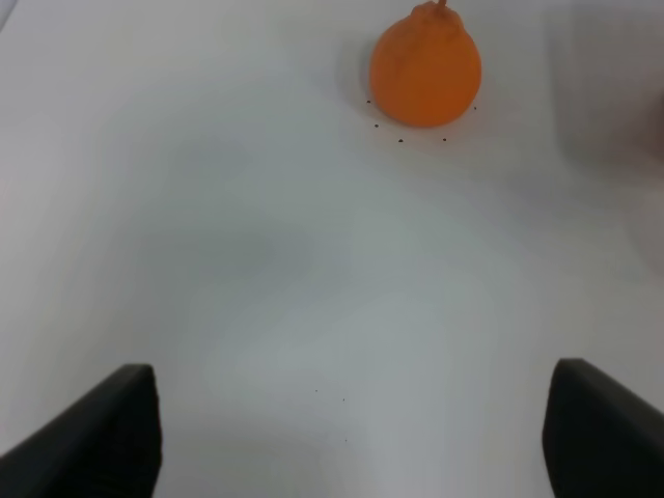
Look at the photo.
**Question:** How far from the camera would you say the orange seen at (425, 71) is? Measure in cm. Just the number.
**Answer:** 43.0

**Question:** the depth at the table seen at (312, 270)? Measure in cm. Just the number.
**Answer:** 40.2

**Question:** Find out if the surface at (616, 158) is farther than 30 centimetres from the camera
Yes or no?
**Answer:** Yes.

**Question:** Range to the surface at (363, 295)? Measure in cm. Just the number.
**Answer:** 39.2

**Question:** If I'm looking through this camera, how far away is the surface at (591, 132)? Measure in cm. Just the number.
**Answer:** 48.5

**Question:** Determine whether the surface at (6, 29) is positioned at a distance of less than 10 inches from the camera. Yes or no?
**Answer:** No.

